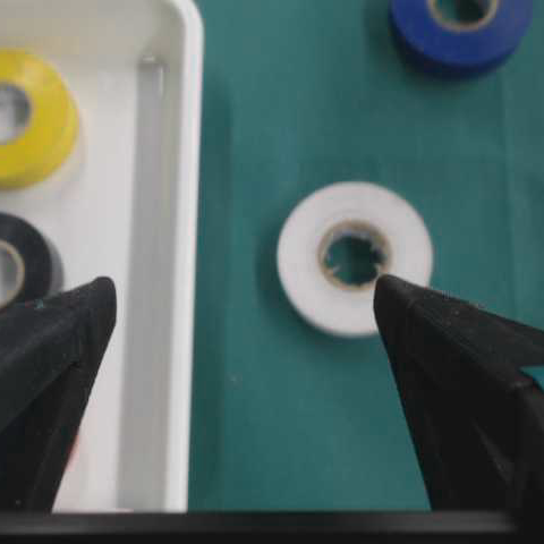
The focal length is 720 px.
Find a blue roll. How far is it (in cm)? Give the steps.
Pixel: (444, 48)
Edges: (397, 39), (521, 39)
Size in pixels = 521 - 397 = 124 px
Actual size ~ 6.4 cm
Distance = focal length * actual size / size in pixels = 720 * 6.4 / 124 = 37.2 cm
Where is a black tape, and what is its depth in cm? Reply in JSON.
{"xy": [5, 227], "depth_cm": 37.0}
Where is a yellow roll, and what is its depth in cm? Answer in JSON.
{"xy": [5, 79], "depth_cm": 38.8}
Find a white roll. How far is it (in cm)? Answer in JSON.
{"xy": [362, 210], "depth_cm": 36.4}
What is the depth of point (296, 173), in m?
0.39
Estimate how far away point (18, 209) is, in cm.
39.4
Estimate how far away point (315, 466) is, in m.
0.35
